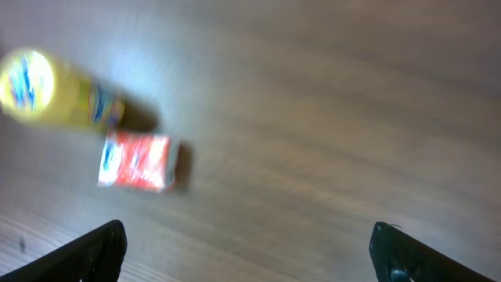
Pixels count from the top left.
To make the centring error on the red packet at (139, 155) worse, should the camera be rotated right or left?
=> Right
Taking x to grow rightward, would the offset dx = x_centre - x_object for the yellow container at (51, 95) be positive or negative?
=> Positive
